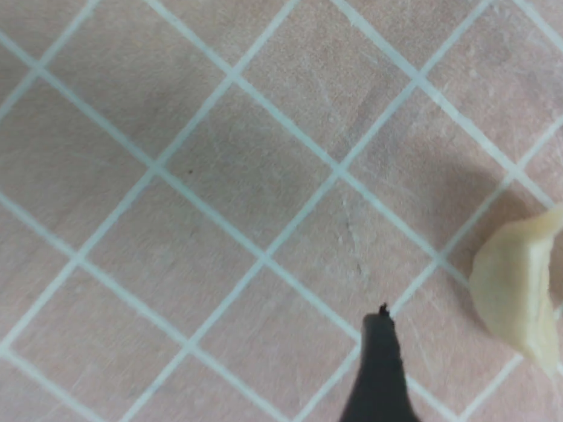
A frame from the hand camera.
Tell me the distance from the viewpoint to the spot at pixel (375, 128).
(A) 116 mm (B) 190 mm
(B)
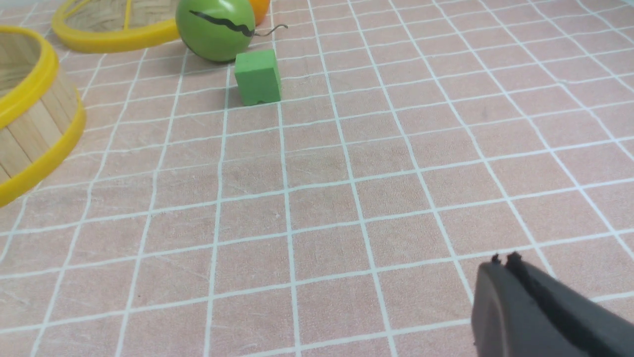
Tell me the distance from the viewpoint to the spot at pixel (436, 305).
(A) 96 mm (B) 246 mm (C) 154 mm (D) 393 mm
(B)
